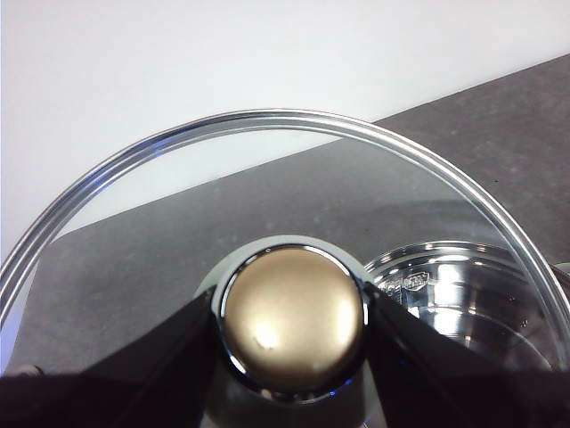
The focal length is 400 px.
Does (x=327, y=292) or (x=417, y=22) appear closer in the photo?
(x=327, y=292)

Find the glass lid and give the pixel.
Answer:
(266,148)

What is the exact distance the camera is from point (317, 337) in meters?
0.10

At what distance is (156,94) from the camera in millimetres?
696

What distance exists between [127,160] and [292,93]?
64.7cm

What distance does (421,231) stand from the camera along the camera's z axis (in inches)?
24.28

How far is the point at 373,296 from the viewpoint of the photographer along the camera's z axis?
0.386 feet

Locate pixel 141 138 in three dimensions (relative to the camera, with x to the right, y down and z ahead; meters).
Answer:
(-0.270, -0.136, 0.728)

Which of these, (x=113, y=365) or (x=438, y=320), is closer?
(x=113, y=365)

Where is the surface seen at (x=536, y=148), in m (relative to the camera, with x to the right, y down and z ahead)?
(0.423, -0.114, 0.702)

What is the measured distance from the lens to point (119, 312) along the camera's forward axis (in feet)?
2.06

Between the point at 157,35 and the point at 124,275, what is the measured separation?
1.301ft

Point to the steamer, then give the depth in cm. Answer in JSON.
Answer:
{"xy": [453, 293], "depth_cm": 38.1}

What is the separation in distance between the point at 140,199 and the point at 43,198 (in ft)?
0.54

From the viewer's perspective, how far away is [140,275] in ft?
2.23

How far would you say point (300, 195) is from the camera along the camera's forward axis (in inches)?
29.54

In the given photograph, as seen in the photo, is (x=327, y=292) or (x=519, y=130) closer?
(x=327, y=292)

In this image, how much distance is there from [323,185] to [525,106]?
1.439 feet

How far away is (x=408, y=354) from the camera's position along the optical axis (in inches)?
3.51
